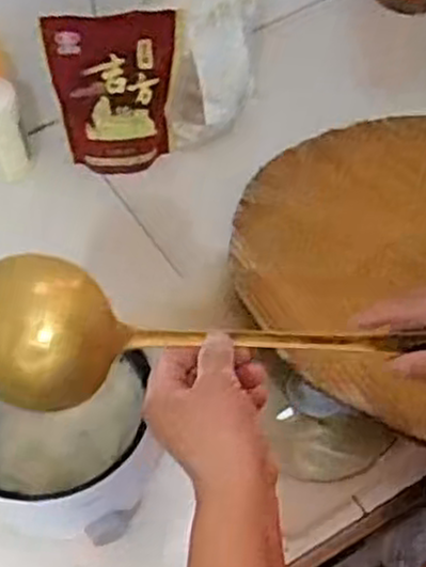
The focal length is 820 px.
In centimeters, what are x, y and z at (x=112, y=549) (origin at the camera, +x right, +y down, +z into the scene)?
(-8.6, 22.8, 68.1)

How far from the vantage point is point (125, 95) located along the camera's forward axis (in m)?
0.865

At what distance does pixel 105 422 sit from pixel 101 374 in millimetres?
159

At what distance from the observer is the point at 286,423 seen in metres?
0.785

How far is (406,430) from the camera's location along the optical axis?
0.662 m

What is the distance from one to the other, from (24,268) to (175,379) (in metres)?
0.119

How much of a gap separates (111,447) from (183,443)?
20.4cm

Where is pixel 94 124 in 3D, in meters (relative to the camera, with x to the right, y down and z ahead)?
(-0.125, -0.164, 0.884)

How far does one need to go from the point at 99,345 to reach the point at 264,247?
0.306 metres

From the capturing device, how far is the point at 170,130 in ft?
3.032

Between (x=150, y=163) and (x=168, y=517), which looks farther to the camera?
(x=150, y=163)

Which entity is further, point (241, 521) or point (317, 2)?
point (317, 2)

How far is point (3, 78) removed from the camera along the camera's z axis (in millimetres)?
870

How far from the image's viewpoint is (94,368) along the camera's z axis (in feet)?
1.697

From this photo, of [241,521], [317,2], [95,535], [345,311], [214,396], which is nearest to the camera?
[241,521]

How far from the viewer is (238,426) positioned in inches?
18.41

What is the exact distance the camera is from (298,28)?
1.067 m

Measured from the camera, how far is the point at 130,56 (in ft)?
2.774

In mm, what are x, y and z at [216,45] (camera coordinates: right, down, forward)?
(2, -239, 876)

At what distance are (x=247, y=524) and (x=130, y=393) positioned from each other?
0.260 m

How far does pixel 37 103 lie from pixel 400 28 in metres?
0.486

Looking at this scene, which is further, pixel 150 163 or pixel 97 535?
pixel 150 163

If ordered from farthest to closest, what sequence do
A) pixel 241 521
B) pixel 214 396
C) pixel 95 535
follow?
1. pixel 95 535
2. pixel 214 396
3. pixel 241 521
